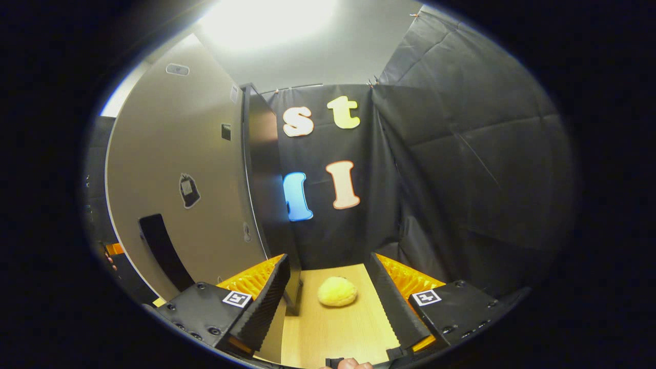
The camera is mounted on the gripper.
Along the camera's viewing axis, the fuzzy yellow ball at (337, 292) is 52 cm out.
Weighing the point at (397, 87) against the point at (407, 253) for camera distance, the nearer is the point at (397, 87).
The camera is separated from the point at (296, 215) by 85 cm.
